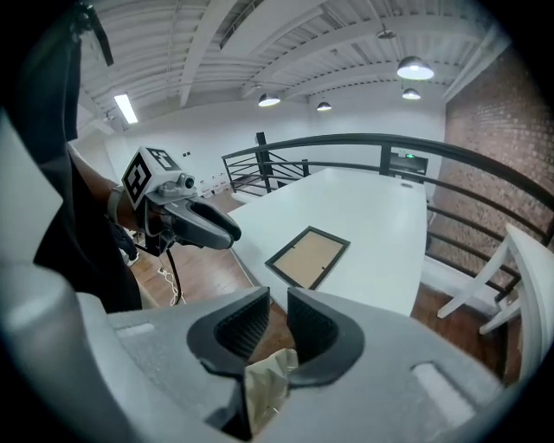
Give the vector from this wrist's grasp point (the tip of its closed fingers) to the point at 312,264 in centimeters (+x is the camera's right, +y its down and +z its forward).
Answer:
(7.2, 2.8, 13.2)

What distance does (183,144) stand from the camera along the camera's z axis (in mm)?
2827

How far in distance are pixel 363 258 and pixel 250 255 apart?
0.248 meters

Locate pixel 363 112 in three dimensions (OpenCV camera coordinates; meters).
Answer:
(2.967, -3.837, 3.241)

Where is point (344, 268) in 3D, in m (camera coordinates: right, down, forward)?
(0.125, 0.088, 0.224)

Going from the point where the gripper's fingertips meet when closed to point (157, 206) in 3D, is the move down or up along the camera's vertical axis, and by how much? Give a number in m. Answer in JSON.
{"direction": "up", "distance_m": 0.074}

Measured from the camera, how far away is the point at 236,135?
356.5 centimetres

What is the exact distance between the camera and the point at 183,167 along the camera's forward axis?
3.033 meters

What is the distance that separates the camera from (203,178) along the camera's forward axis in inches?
135.45

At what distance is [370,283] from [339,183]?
496 mm

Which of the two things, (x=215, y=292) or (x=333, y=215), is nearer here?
(x=333, y=215)

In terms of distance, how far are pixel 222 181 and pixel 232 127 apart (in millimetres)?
1736

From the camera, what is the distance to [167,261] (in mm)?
1490

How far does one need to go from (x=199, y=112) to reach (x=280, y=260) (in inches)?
181.22

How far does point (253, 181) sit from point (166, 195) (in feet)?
10.763

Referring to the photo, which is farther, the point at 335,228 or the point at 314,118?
the point at 314,118

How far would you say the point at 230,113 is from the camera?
3208 millimetres

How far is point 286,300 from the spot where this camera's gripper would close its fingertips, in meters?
0.119

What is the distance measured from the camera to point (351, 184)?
54.0 centimetres

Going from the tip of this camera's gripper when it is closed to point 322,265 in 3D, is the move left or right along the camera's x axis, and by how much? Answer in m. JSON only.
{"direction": "right", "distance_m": 0.091}

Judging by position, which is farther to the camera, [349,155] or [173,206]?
[349,155]

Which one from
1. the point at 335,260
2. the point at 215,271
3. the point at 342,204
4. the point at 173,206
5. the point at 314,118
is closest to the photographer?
the point at 173,206

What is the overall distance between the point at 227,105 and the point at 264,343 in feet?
17.051

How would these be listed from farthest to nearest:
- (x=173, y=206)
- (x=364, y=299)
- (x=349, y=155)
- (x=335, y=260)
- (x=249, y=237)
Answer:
(x=349, y=155), (x=249, y=237), (x=335, y=260), (x=364, y=299), (x=173, y=206)

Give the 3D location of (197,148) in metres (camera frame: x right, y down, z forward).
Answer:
(-2.276, -2.102, 3.083)

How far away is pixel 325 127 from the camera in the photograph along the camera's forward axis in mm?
4539

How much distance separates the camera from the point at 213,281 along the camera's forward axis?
1175 mm
